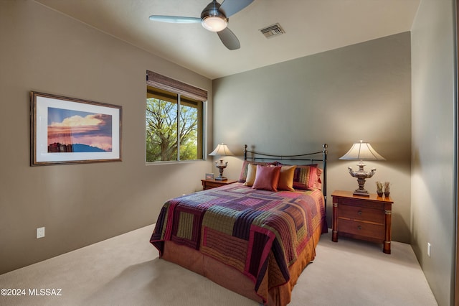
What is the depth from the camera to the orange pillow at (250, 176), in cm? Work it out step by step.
Edges: (253, 164), (248, 186)
True size across the view: about 36.7 cm
Apparent size = sqrt((253 - 248)^2 + (186 - 164)^2) = 23 px
Focal length: about 210 px
Distance from the camera = focal length * true size / apparent size = 210 * 36.7 / 23 = 335.1 cm
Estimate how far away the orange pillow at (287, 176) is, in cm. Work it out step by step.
Edges: (288, 166), (285, 190)
True size across the view: about 36.6 cm
Apparent size = sqrt((288 - 285)^2 + (190 - 166)^2) = 24 px
Distance from the camera = focal length * true size / apparent size = 210 * 36.6 / 24 = 320.2 cm
